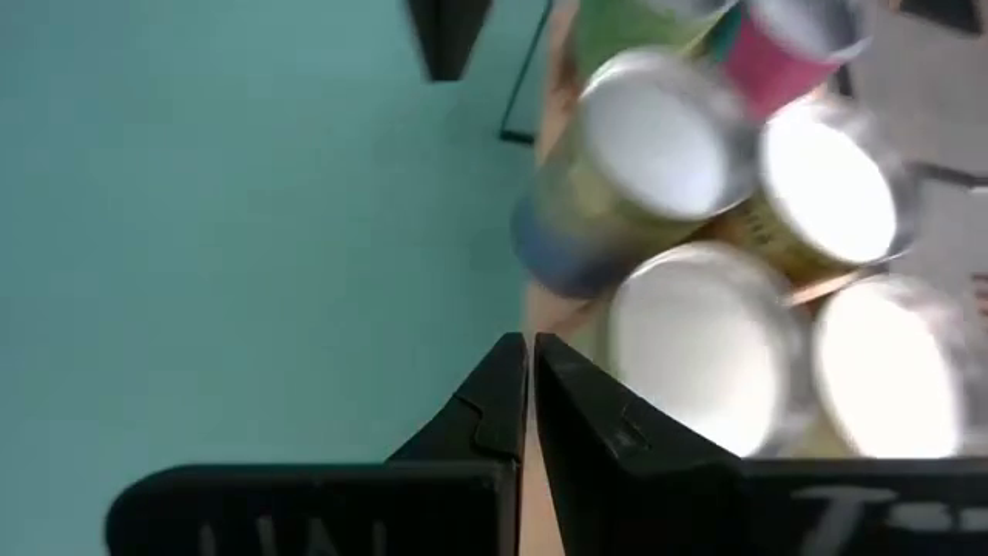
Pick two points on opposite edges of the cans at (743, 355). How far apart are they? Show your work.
True span ≈ 6.8 cm
Endpoints: (624, 282), (812, 398)
Span in the image = sqrt((812 - 624)^2 + (398 - 282)^2) = 221 px
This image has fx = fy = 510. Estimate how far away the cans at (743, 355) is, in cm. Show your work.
Depth = focal length * true span / span in the image = 510 * 6.8 / 221 = 15.7 cm
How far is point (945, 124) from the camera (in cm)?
188.9
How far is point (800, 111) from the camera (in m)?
0.19
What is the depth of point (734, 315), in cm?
15.7
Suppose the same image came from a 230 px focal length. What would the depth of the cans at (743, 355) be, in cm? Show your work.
Depth = focal length * true span / span in the image = 230 * 6.8 / 221 = 7.1 cm
